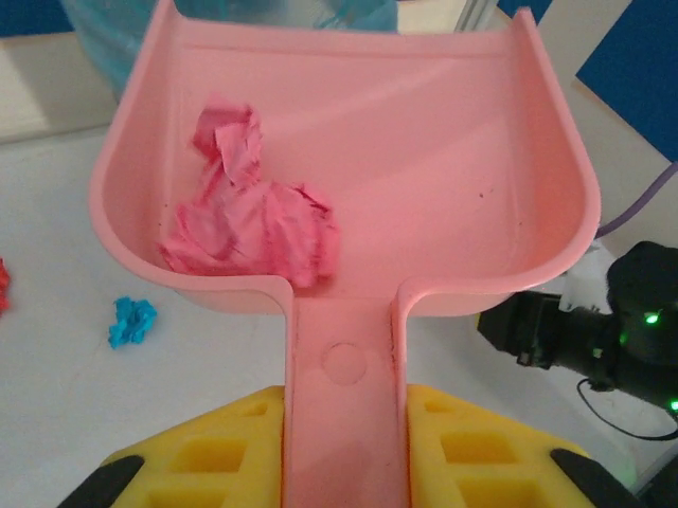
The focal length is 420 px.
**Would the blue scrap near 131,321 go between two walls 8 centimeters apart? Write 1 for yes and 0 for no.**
1

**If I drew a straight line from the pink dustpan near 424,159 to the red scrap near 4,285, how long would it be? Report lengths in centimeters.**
Best guess: 49.5 centimeters.

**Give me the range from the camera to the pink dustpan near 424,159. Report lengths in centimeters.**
The pink dustpan near 424,159 sits about 15.0 centimeters away.

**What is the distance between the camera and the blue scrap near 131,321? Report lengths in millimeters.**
Somewhere near 439 millimeters.

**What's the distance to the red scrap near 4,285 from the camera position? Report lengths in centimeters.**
44.5 centimeters from the camera.

